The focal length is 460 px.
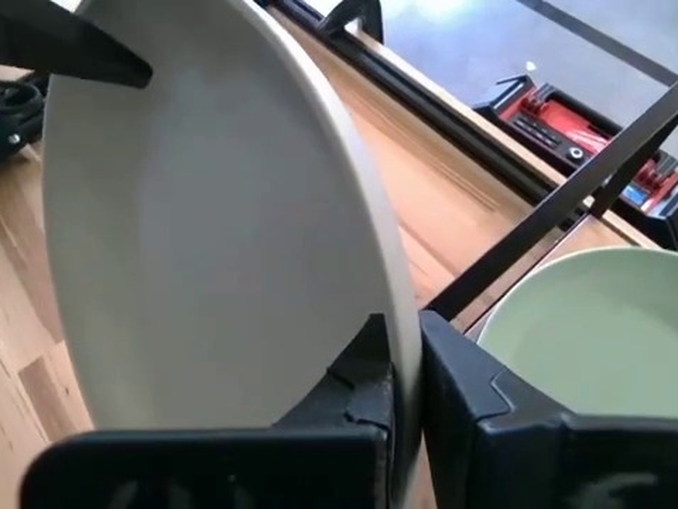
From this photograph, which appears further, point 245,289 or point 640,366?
point 640,366

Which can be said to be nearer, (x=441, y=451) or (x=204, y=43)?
(x=441, y=451)

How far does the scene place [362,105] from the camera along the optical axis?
46.4cm

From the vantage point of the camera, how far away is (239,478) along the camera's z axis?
0.115 feet

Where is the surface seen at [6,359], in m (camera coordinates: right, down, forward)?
(-0.267, 0.085, 0.377)

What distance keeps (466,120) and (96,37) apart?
13.65 inches

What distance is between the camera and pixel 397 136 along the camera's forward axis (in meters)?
0.441

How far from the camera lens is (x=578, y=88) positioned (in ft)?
5.259

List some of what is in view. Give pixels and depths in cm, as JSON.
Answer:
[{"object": "green plate", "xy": [634, 340], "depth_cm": 27.9}, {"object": "black frame bar", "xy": [564, 198], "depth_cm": 18.5}]

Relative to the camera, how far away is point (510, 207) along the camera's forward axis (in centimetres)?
39.2

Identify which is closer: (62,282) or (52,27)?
(52,27)

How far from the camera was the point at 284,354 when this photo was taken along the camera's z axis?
0.138 metres

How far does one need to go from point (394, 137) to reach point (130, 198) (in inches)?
12.21

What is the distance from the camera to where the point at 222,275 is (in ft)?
0.503

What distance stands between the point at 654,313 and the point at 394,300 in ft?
0.896

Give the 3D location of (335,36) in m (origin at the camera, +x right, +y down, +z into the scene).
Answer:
(-0.003, -0.236, 0.495)

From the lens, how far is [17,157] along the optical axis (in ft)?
1.568

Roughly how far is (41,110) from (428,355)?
1.780 feet
